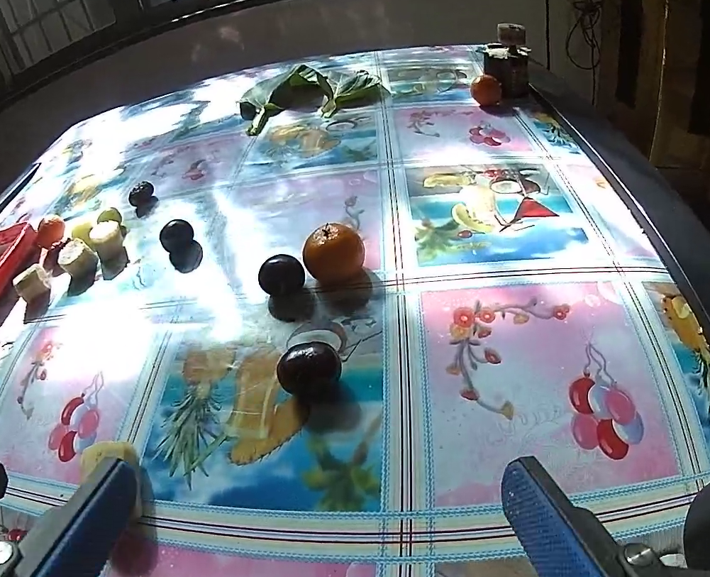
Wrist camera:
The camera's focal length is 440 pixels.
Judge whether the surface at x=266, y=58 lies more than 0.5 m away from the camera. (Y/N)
Y
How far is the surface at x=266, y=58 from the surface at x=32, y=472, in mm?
About 1379 mm
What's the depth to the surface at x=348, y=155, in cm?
About 39.7 cm
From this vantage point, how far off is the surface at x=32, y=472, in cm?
About 19.1 cm
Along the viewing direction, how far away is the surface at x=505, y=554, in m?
About 0.142 m
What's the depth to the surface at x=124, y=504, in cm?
About 8.6 cm
